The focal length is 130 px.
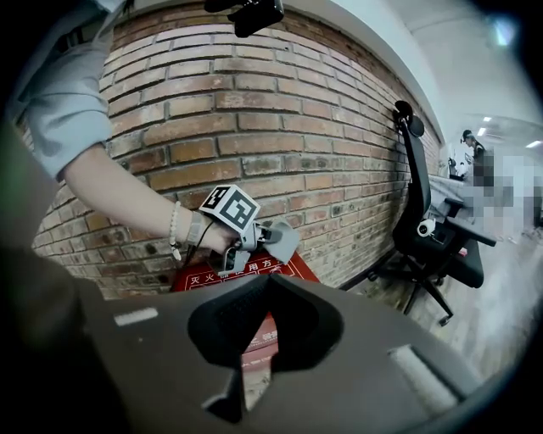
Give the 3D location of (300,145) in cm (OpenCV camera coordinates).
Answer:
(8.5, -20.0, 35.0)

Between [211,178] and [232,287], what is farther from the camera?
[211,178]

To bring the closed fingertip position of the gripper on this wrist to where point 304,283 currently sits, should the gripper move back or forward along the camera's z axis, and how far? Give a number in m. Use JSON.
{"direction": "back", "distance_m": 0.019}

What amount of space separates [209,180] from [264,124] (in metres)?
0.206

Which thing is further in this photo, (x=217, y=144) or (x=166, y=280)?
(x=166, y=280)

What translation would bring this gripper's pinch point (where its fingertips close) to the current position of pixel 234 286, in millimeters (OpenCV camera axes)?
(-19, -3, -28)

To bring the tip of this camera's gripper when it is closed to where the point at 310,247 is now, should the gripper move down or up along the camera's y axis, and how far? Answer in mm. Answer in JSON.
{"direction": "down", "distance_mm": 81}

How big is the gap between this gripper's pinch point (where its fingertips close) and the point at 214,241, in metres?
0.149

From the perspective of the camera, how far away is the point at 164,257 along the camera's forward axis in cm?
30.5

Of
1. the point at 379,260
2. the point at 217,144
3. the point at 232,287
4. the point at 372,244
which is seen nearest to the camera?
the point at 232,287

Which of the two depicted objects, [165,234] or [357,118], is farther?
[357,118]

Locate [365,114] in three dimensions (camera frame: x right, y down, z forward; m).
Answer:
(0.398, -0.424, 0.394)

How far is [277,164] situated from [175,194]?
0.928 ft

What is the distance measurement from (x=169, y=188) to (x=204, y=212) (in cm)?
15.7

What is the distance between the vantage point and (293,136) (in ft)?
1.102

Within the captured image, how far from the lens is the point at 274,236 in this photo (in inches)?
11.79

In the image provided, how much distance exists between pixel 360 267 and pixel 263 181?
0.841 m

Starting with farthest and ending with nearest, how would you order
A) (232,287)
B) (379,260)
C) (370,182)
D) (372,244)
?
(379,260) → (372,244) → (370,182) → (232,287)

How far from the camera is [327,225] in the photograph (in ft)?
1.575

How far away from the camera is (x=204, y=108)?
240 mm

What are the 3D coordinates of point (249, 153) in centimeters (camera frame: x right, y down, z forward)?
(-5.7, -15.3, 31.2)

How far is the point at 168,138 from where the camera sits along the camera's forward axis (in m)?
0.233

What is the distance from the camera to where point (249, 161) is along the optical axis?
0.318 meters

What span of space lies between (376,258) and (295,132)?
1039 millimetres

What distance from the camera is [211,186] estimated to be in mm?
305

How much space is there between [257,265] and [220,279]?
0.337 feet

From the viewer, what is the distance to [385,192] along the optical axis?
58.6 centimetres
